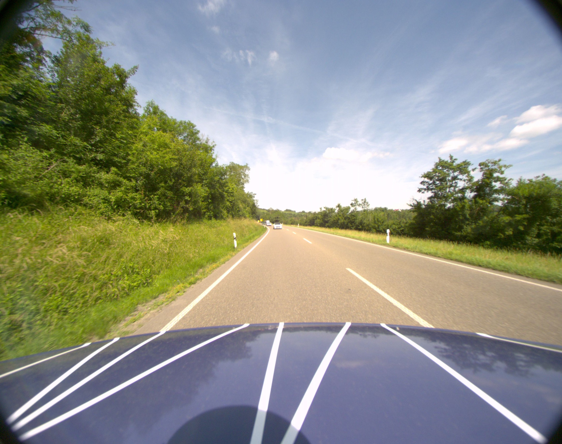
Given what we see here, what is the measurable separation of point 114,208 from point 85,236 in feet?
10.9

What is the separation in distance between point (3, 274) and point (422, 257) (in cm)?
1249

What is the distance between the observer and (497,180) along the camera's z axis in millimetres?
21668

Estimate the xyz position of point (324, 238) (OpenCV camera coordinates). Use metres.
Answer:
(3.99, 1.38, 18.80)

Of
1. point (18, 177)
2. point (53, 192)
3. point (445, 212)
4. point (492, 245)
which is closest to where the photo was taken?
point (18, 177)

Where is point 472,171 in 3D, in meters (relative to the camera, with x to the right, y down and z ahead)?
(24.63, -6.77, 25.48)

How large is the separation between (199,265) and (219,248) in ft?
18.9

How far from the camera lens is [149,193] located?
10.8m

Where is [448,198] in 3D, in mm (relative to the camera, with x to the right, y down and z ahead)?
(21985, -3412, 26052)

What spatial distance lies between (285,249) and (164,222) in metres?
7.05

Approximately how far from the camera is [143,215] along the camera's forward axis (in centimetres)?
984

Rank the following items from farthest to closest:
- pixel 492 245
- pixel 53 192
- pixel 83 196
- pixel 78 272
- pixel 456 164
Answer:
1. pixel 456 164
2. pixel 492 245
3. pixel 83 196
4. pixel 53 192
5. pixel 78 272

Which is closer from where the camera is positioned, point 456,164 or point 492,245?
point 492,245

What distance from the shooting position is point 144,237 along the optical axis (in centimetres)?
840

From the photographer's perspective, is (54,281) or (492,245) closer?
(54,281)

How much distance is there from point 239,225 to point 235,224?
0.57 m

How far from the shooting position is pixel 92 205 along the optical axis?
296 inches

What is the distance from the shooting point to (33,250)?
14.9 ft

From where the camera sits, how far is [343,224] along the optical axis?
64.0 metres

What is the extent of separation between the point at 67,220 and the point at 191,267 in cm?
415

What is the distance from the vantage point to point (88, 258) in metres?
5.44

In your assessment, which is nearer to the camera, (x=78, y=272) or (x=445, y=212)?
(x=78, y=272)

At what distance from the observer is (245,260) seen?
29.0ft
